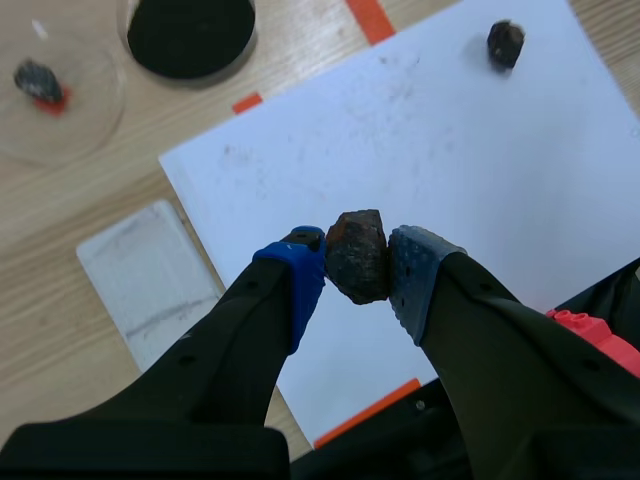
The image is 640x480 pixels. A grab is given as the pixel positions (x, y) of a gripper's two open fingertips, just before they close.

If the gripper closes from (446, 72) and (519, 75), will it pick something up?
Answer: No

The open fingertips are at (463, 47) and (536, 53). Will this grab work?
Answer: Yes

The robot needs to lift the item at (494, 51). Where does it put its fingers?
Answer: [[470, 47], [529, 52]]

